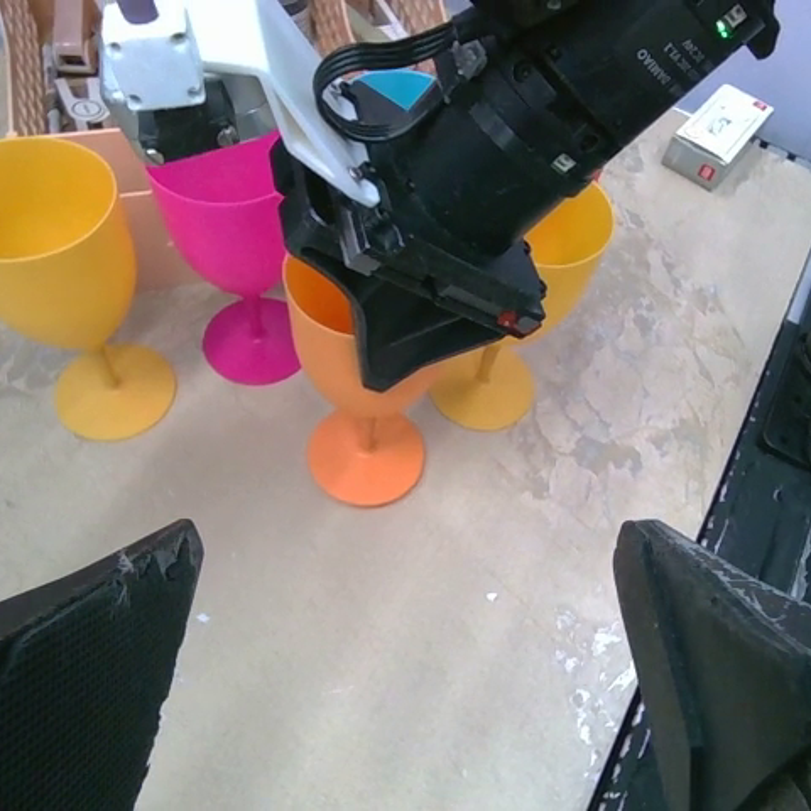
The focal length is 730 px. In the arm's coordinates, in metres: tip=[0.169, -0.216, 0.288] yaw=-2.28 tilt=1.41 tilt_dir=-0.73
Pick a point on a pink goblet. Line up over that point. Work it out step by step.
Pink goblet: pixel (242, 337)
Going straight down, the gripper lands at: (384, 747)
Error right in the image: about -0.111 m
Error up in the image: about 0.257 m
Image right, in the arm's axes = (cos(yaw), sin(yaw)) = (cos(-2.28), sin(-2.28)) = (-0.651, -0.759)
Image up, in the arm's axes = (-sin(yaw), cos(yaw)) = (0.759, -0.651)
Move = error right * image right + error up * image up = -0.111 * (-0.651, -0.759) + 0.257 * (0.759, -0.651) = (0.267, -0.083) m
Goal = tip + move = (0.169, -0.216) + (0.267, -0.083) = (0.436, -0.299) m
Distance to move = sqrt(0.267^2 + (-0.083)^2) = 0.280 m
Lined up already (within 0.02 m)? 0.280 >= 0.02, so no
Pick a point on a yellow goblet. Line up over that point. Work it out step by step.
Yellow goblet: pixel (24, 220)
Going straight down, the gripper lands at: (384, 747)
Error right in the image: about -0.200 m
Error up in the image: about 0.226 m
Image right, in the arm's axes = (cos(yaw), sin(yaw)) = (cos(-2.28), sin(-2.28)) = (-0.651, -0.759)
Image up, in the arm's axes = (-sin(yaw), cos(yaw)) = (0.759, -0.651)
Move = error right * image right + error up * image up = -0.200 * (-0.651, -0.759) + 0.226 * (0.759, -0.651) = (0.302, 0.005) m
Goal = tip + move = (0.169, -0.216) + (0.302, 0.005) = (0.471, -0.211) m
Distance to move = sqrt(0.302^2 + 0.005^2) = 0.302 m
Lined up already (within 0.02 m)? 0.302 >= 0.02, so no
